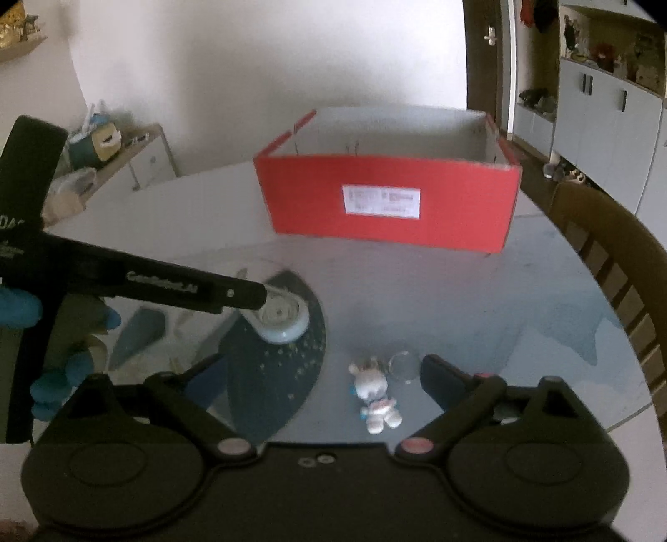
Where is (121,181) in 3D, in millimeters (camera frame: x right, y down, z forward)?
(-667, -331, 800)

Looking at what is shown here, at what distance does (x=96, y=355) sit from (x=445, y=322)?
264 millimetres

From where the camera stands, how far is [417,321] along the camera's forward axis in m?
0.258

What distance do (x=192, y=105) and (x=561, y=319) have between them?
130.3 centimetres

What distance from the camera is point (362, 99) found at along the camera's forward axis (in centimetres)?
102.9

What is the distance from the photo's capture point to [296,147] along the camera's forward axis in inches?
15.32

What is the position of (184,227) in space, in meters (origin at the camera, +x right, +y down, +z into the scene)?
(-0.221, -0.087, 0.438)

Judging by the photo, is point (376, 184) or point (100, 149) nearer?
point (376, 184)

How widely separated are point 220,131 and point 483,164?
3.762 ft

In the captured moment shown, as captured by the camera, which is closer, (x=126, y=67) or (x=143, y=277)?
(x=143, y=277)

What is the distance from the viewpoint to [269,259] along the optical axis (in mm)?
347

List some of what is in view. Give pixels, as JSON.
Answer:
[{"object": "clear round disc", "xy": [401, 366]}]

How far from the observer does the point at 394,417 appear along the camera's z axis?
0.190 metres

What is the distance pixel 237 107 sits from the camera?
3.362 feet

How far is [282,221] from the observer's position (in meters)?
0.360

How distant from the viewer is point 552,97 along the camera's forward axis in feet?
5.546

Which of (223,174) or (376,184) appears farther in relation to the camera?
(223,174)

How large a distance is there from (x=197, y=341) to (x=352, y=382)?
0.498 feet
